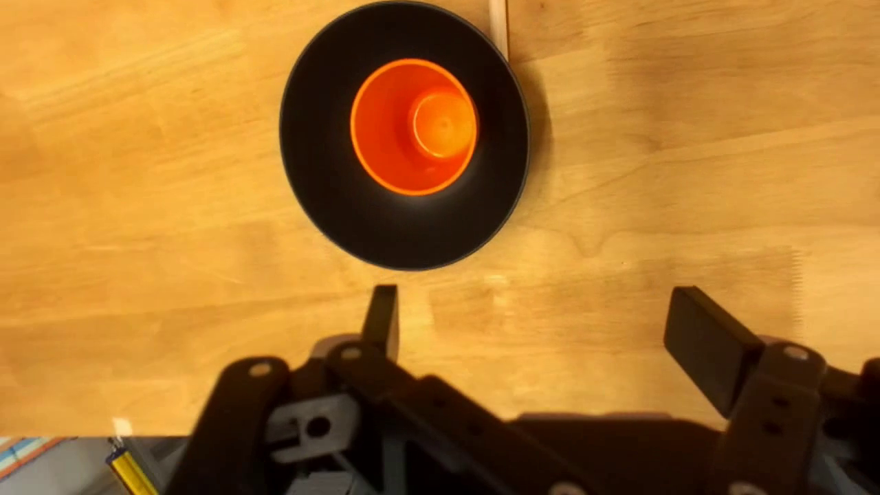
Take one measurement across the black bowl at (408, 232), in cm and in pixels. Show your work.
Physical size ≈ 16.8 cm
Edges: (280, 129), (528, 141)
Size in the image = √((528 − 280)² + (141 − 129)²) = 248 px
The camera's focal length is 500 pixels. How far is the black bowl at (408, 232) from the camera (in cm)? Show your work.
Distance = focal length × physical size / size in the image = 500 × 16.8 / 248 = 33.9 cm
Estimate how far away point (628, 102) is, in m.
0.340
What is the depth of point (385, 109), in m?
0.340
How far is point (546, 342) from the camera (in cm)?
40.6
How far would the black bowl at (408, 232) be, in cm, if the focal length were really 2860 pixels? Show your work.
Distance = focal length × physical size / size in the image = 2860 × 16.8 / 248 = 193.7 cm
